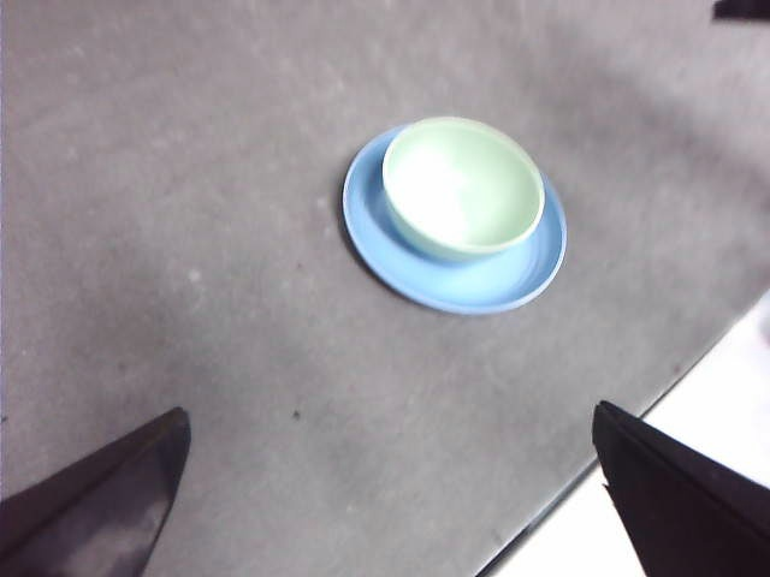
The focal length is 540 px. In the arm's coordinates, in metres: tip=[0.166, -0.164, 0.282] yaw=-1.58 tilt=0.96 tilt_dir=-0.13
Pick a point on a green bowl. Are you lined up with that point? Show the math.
Green bowl: at (463, 186)
Where the gripper would land if lowered straight down: (324, 572)
Error right in the image ≈ 0.106 m
Error up in the image ≈ 0.322 m
Image right, in the arm's axes = (cos(yaw), sin(yaw)) = (cos(-1.58), sin(-1.58)) = (-0.009, -1.000)
Image up, in the arm's axes = (-sin(yaw), cos(yaw)) = (1.000, -0.009)
Move = error right · image right + error up · image up = 0.106 · (-0.009, -1.000) + 0.322 · (1.000, -0.009) = (0.321, -0.109) m
New position = tip + move = (0.166, -0.164) + (0.321, -0.109) = (0.487, -0.273) m
Distance to move = √(0.321² + (-0.109)²) = 0.339 m
Lined up (within 0.02 m)? 0.339 ≥ 0.02, so no
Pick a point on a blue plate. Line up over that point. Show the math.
Blue plate: at (496, 283)
Where the gripper would land if lowered straight down: (324, 572)
Error right in the image ≈ 0.130 m
Error up in the image ≈ 0.221 m
Image right, in the arm's axes = (cos(yaw), sin(yaw)) = (cos(-1.58), sin(-1.58)) = (-0.009, -1.000)
Image up, in the arm's axes = (-sin(yaw), cos(yaw)) = (1.000, -0.009)
Move = error right · image right + error up · image up = 0.130 · (-0.009, -1.000) + 0.221 · (1.000, -0.009) = (0.220, -0.132) m
New position = tip + move = (0.166, -0.164) + (0.220, -0.132) = (0.386, -0.296) m
Distance to move = √(0.220² + (-0.132)²) = 0.257 m
Lined up to begin with (within 0.02 m)? 0.257 ≥ 0.02, so no
